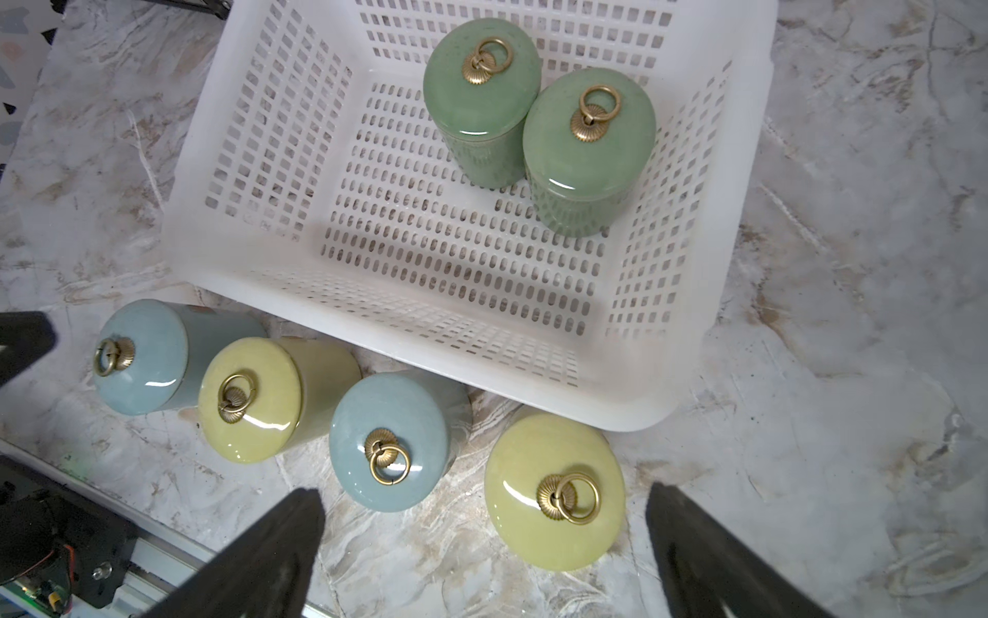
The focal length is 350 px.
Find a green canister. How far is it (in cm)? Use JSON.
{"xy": [485, 67], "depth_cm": 21.5}
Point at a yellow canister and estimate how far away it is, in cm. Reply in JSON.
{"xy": [276, 384], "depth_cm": 22.7}
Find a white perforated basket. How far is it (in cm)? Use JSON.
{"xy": [327, 220], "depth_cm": 33.1}
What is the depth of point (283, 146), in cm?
28.5
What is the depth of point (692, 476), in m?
0.263
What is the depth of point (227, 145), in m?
0.250
